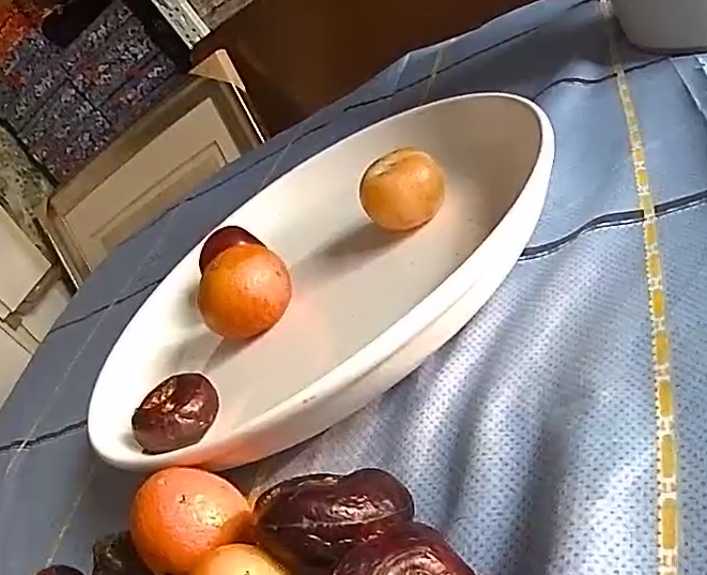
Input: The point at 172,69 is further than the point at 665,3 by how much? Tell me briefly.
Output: About 105.7 centimeters further away.
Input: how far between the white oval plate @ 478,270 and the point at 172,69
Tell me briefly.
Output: That's roughly 135.6 centimeters.
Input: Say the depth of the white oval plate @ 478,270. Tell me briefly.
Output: About 20.0 centimeters.
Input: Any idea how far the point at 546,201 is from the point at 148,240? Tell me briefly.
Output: Close to 52.2 centimeters.
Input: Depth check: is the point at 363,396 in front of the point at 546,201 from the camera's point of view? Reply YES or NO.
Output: YES
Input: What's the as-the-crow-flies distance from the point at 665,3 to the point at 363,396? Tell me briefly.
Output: The distance is about 29.2 centimeters.
